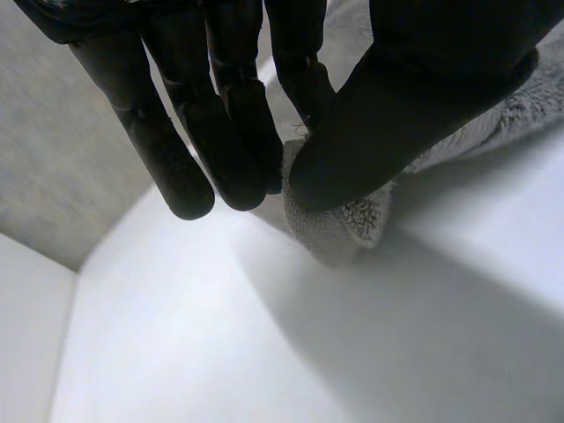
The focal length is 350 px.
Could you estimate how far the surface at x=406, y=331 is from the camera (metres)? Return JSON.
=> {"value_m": 0.150}
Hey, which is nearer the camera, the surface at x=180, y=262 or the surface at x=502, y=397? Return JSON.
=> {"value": "surface at x=502, y=397"}
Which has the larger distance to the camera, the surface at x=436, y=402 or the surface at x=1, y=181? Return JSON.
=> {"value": "surface at x=1, y=181"}
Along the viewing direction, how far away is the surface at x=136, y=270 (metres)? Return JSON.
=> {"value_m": 0.418}
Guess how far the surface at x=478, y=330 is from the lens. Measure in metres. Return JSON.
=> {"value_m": 0.131}
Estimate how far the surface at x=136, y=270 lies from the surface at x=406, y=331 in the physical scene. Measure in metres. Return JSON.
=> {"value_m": 0.355}
